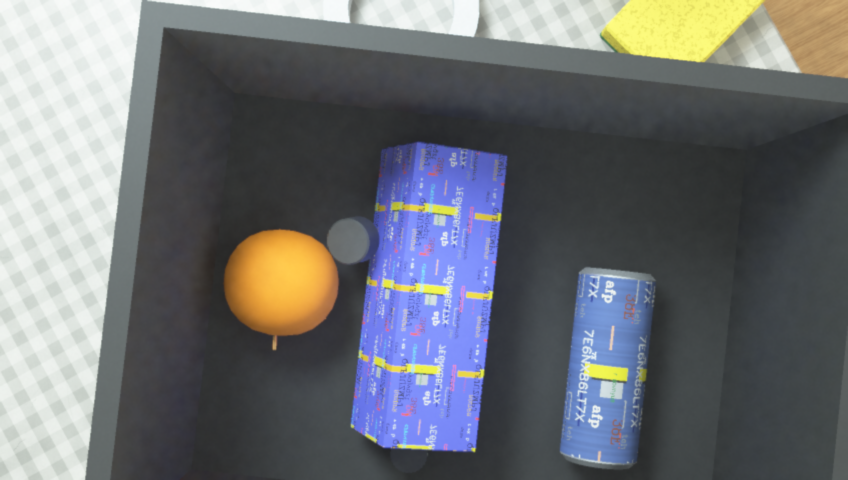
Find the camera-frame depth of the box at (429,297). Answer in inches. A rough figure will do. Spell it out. Twenty-eight inches
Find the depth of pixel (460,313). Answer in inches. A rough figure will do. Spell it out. Twenty-eight inches
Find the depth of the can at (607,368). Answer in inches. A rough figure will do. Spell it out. Twenty-nine inches
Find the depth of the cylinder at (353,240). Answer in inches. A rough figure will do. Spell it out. Twenty-nine inches
